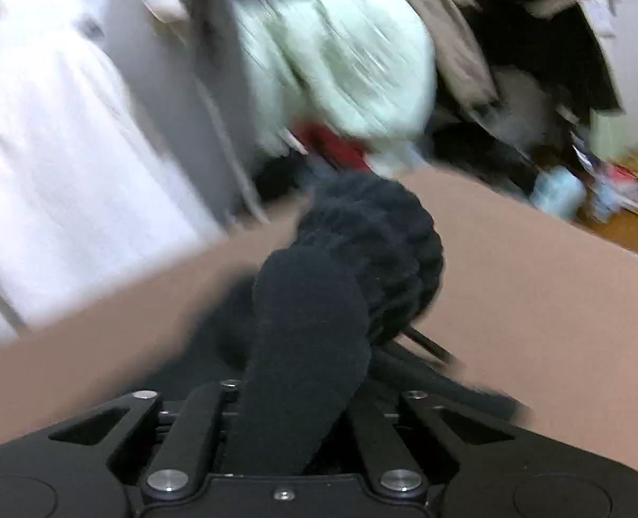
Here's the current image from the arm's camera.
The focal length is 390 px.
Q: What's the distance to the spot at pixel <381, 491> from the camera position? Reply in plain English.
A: Somewhere near 5.4 cm.
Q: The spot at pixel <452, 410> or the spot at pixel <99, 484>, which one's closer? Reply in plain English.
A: Closer: the spot at pixel <99, 484>
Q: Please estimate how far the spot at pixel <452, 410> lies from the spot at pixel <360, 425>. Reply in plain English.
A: Roughly 2.3 cm in a straight line.
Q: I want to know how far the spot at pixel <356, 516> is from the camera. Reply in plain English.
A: I'd say 4.9 cm.
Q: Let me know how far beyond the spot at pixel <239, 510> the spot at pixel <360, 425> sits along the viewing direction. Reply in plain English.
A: Roughly 2.9 cm.
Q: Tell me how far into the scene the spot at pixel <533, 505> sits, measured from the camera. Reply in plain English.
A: The depth is 4.6 cm.
